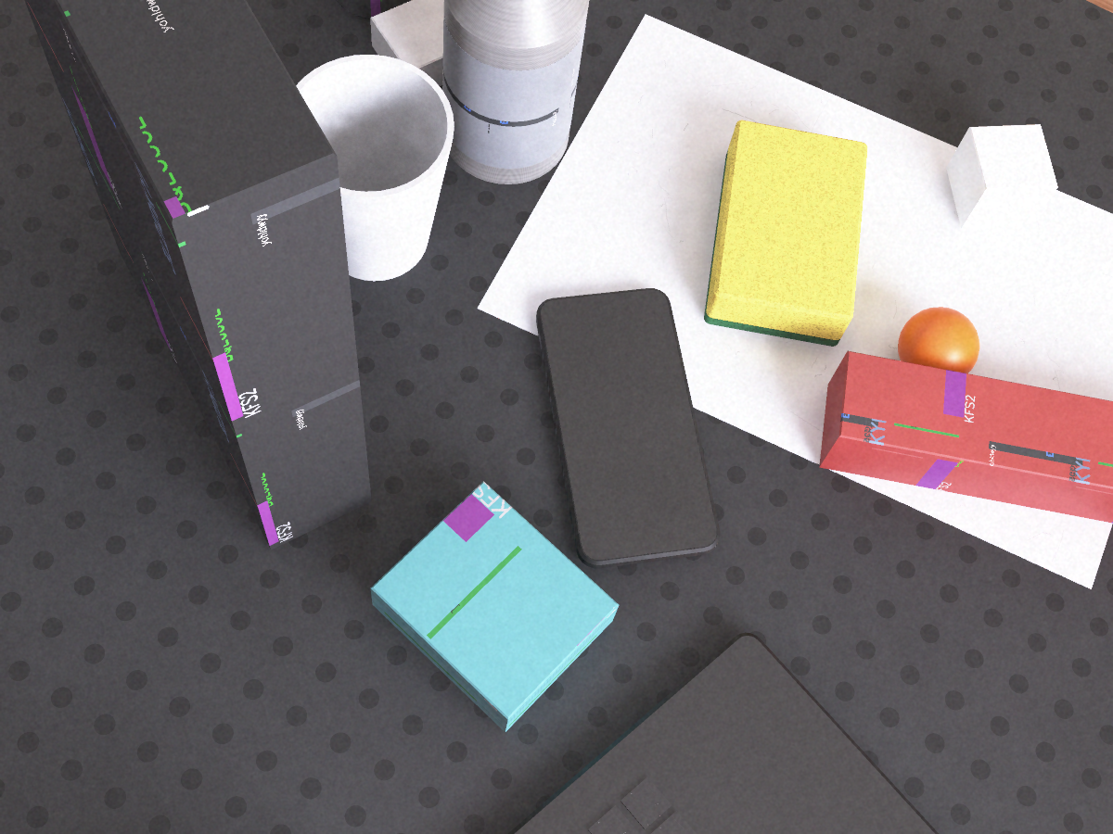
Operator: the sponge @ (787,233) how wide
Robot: 0.073 metres
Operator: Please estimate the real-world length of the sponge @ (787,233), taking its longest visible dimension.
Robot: 0.112 metres
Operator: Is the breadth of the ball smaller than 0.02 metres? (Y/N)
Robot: N
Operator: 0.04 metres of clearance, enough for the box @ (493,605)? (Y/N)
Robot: N
